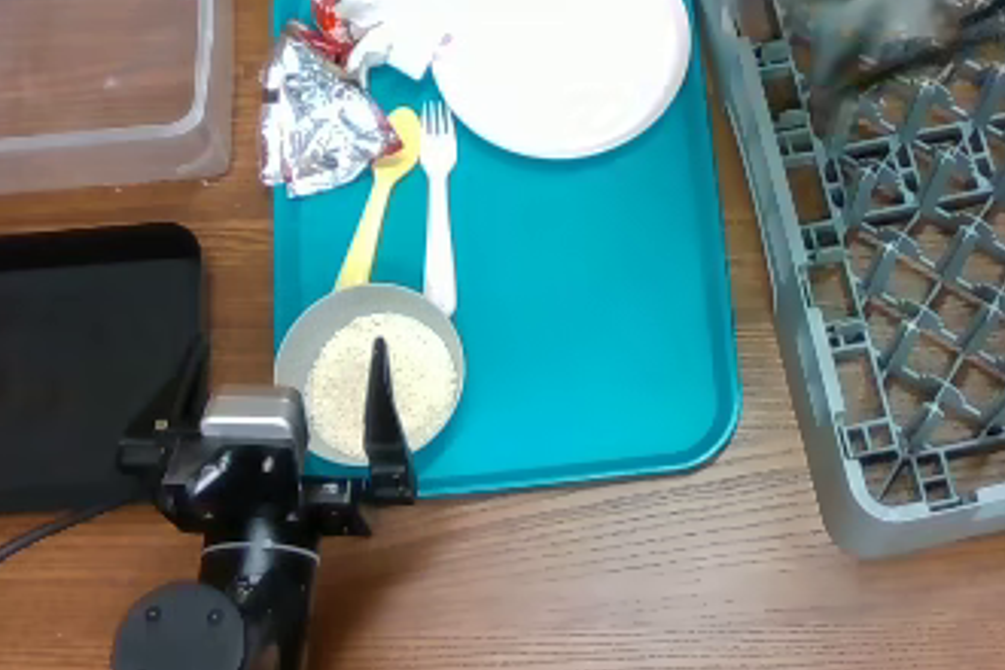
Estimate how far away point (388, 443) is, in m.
0.701
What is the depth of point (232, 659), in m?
0.588
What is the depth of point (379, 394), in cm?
72.5
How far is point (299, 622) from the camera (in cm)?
68.4
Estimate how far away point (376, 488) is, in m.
0.732
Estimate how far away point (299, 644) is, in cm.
68.2
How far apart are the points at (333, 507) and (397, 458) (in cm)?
3.9
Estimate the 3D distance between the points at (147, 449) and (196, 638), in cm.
13.5
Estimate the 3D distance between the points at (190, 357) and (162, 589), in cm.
16.8
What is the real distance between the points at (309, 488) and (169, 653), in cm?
12.3
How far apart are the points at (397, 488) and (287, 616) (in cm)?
8.7
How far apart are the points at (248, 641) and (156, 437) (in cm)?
14.8
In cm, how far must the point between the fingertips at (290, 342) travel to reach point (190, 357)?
5.3
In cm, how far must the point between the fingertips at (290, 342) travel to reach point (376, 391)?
6.7
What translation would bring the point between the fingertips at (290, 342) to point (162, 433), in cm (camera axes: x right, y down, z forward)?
-5.0, 4.3, -5.4
